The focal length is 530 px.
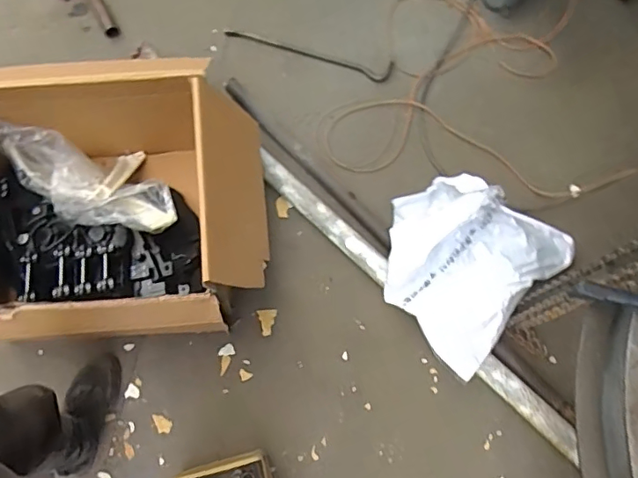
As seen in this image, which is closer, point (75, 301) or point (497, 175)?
point (75, 301)

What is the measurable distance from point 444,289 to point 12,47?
1.35 m

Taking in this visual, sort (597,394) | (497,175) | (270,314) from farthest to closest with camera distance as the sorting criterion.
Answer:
(497,175) → (270,314) → (597,394)

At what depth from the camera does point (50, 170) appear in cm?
122.9

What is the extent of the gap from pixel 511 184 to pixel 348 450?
794 millimetres

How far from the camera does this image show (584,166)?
1.53 meters

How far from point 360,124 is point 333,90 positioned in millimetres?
127

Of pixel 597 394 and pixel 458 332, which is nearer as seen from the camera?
pixel 597 394

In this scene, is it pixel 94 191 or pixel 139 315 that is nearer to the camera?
pixel 139 315

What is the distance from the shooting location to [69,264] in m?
1.11

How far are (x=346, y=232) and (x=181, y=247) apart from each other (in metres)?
0.40

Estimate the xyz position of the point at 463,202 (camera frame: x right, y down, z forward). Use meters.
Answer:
(0.308, -0.078, 1.150)

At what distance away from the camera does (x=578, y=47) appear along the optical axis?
1549 millimetres

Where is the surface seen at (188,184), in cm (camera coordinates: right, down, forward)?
(-35.0, -14.7, 141.0)

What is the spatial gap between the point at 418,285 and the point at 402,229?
0.13 metres

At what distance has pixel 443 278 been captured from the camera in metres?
1.22

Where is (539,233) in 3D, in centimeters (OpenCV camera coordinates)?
(53.9, -1.4, 132.4)

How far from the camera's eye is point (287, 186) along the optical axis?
4.449 ft

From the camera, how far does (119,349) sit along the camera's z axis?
125.2 centimetres

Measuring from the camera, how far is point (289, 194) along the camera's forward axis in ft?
4.44

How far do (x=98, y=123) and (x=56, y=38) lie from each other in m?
0.47

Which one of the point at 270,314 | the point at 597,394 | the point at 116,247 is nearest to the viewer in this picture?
the point at 597,394

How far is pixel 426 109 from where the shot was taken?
59.48 inches
